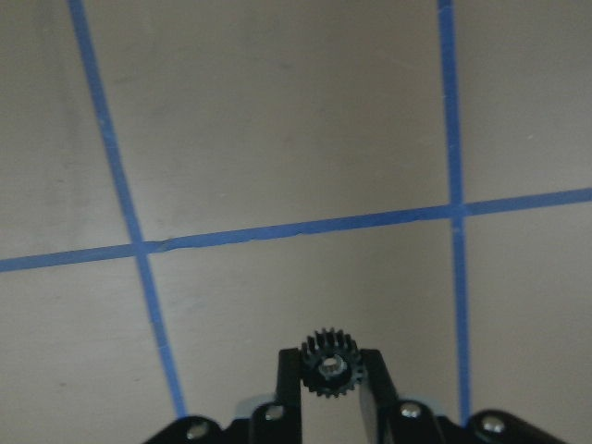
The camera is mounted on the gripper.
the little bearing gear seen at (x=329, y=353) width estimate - 2.0 cm.
